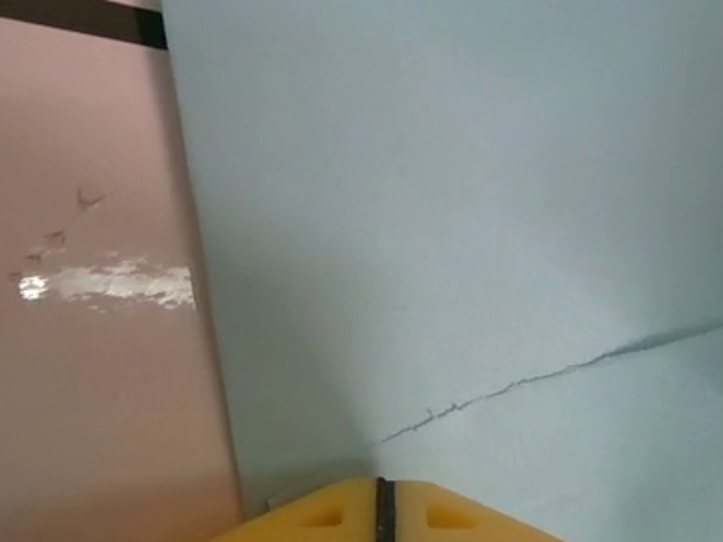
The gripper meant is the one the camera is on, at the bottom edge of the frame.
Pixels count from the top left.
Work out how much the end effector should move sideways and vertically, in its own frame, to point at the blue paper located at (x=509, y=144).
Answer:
right by 1.8 cm, then up by 3.8 cm
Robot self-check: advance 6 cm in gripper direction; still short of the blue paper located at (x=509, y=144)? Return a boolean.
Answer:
false
